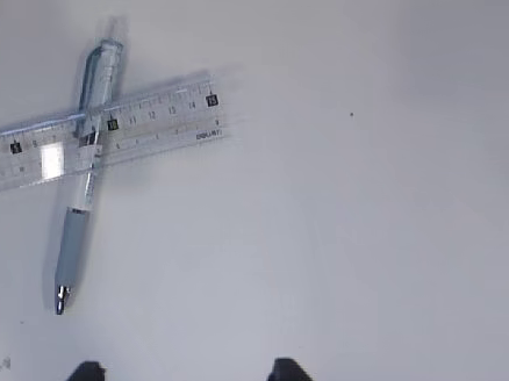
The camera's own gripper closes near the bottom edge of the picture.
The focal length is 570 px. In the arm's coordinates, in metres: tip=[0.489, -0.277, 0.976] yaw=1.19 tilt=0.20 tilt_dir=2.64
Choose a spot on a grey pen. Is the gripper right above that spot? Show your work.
Grey pen: at (106, 58)
Where the gripper would land: (168, 225)
Error right in the picture ≈ -0.030 m
Error up in the picture ≈ 0.082 m
Picture right, in the arm's axes = (cos(yaw), sin(yaw)) = (cos(1.19), sin(1.19)) = (0.372, 0.928)
Picture up, in the arm's axes = (-sin(yaw), cos(yaw)) = (-0.928, 0.372)
Move = error right × picture right + error up × picture up = -0.030 × (0.372, 0.928) + 0.082 × (-0.928, 0.372) = (-0.087, 0.003) m
New position = tip + move = (0.489, -0.277) + (-0.087, 0.003) = (0.402, -0.274) m
Distance to move = √((-0.087)² + 0.003²) = 0.087 m
Lined up (within 0.02 m)? 0.087 ≥ 0.02, so no
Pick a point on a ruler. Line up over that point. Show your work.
Ruler: at (178, 115)
Where the gripper would land: (168, 225)
Error right in the picture ≈ 0.006 m
Error up in the picture ≈ 0.055 m
Picture right, in the arm's axes = (cos(yaw), sin(yaw)) = (cos(1.19), sin(1.19)) = (0.372, 0.928)
Picture up, in the arm's axes = (-sin(yaw), cos(yaw)) = (-0.928, 0.372)
Move = error right × picture right + error up × picture up = 0.006 × (0.372, 0.928) + 0.055 × (-0.928, 0.372) = (-0.049, 0.026) m
New position = tip + move = (0.489, -0.277) + (-0.049, 0.026) = (0.440, -0.251) m
Distance to move = √((-0.049)² + 0.026²) = 0.055 m
Lined up before the move (within 0.02 m)? 0.055 ≥ 0.02, so no
